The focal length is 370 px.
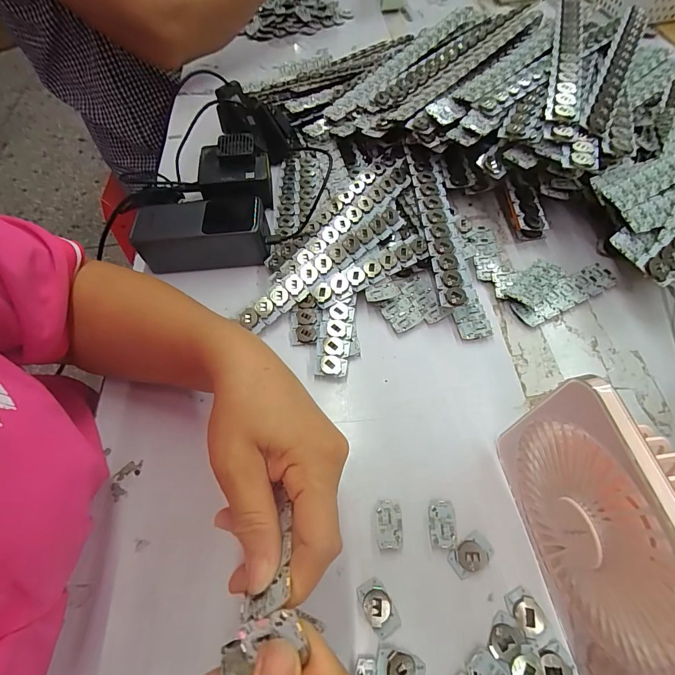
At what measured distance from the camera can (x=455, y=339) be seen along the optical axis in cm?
33.8

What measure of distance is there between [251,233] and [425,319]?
0.188 meters

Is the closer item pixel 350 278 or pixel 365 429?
pixel 365 429

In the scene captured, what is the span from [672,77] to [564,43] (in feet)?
0.427

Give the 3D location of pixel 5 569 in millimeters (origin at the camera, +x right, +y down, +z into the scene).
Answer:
(-150, 105, 166)

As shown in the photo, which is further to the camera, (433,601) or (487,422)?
(487,422)

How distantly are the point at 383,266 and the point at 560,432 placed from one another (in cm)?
20.7

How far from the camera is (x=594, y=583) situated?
0.200 meters

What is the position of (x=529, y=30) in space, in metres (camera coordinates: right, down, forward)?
(0.232, -0.371, 0.442)

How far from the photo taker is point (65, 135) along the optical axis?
6.579 feet

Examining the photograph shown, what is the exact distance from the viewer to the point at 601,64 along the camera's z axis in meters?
0.380

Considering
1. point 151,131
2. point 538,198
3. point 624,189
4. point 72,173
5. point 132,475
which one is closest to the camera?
point 132,475

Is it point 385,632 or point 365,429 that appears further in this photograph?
point 365,429

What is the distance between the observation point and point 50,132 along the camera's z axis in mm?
2056

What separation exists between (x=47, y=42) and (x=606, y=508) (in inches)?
35.99

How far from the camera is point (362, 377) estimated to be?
12.80 inches

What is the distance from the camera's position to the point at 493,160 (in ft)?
1.216

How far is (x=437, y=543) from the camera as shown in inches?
9.98

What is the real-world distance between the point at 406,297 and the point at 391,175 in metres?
0.148

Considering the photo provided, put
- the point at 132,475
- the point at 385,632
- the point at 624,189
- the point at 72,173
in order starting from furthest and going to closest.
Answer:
the point at 72,173
the point at 624,189
the point at 132,475
the point at 385,632

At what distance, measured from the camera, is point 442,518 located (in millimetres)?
260

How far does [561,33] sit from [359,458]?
489 millimetres

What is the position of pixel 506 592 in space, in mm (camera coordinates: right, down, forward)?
(111, 168, 241)
